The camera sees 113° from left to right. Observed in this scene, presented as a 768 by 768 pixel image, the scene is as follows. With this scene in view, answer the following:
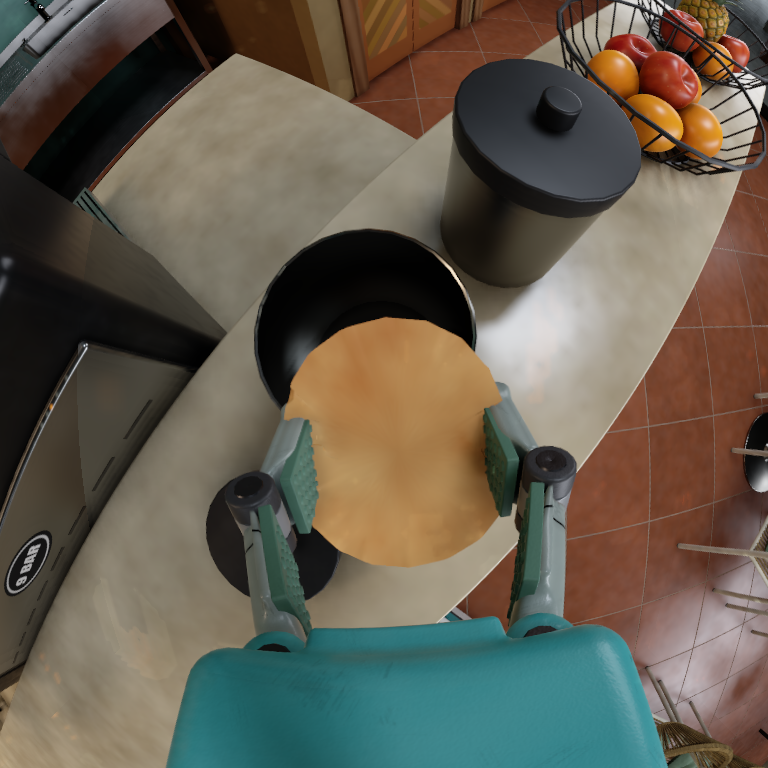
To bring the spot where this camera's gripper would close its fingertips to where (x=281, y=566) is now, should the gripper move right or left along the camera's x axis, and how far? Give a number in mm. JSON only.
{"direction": "left", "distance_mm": 28}

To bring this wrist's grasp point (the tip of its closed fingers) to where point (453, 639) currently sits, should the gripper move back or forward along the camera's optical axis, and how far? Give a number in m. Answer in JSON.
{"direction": "back", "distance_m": 0.084}

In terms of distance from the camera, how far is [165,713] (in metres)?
0.310

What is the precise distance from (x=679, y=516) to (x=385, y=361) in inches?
71.40

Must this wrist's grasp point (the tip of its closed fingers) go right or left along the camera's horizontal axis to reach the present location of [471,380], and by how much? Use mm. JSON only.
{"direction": "right", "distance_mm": 23}

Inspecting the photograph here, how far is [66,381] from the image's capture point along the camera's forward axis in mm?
202

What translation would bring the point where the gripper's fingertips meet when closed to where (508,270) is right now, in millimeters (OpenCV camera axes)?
(93, -108, 153)

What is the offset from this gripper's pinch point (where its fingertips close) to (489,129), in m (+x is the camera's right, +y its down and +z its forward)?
(0.053, -0.158, 0.043)

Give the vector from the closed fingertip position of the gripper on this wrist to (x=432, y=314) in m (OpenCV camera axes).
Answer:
(0.033, -0.072, 0.162)

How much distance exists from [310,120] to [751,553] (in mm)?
1805

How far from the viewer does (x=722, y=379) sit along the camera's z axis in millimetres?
1313

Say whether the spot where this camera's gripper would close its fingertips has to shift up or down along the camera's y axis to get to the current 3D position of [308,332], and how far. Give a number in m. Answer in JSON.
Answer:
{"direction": "up", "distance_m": 0.058}

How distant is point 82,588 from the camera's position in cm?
32.9

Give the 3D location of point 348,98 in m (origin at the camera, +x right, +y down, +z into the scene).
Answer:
(-0.169, -1.357, 1.508)

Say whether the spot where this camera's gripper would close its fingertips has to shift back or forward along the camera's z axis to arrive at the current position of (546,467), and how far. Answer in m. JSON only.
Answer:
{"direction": "back", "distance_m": 0.042}

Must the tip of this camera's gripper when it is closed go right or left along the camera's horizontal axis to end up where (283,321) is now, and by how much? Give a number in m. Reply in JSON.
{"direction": "left", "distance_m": 0.067}

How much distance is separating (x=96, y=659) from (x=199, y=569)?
0.265 metres

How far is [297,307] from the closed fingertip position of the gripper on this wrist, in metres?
0.146

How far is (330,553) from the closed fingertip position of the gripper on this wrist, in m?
0.199

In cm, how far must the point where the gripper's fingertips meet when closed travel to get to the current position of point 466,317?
9.7
